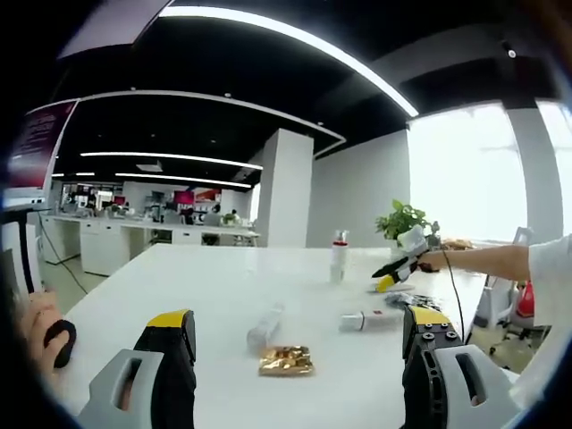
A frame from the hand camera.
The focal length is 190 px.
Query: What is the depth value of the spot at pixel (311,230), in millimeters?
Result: 4366 millimeters.
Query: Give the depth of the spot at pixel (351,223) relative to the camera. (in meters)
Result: 3.246 meters.
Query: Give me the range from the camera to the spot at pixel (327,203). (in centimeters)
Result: 393.4 centimeters.
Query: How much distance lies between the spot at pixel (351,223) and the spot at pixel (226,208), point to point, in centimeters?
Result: 342.3 centimeters.
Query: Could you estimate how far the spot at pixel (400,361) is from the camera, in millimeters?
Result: 175 millimeters.
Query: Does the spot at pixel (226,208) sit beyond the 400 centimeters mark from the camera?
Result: Yep.
